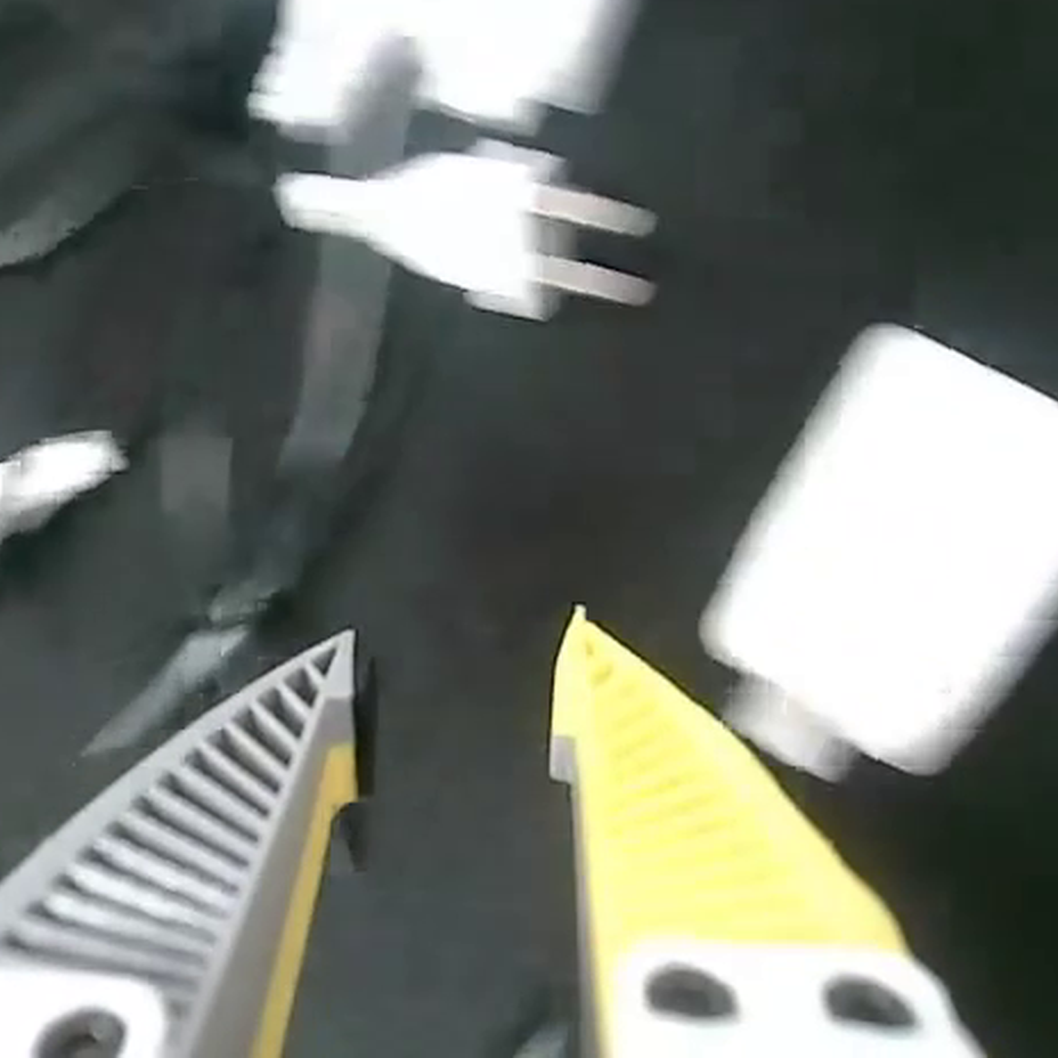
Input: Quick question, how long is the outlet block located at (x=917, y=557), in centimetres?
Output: 6.3 centimetres
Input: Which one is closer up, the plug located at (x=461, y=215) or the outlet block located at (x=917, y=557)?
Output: the outlet block
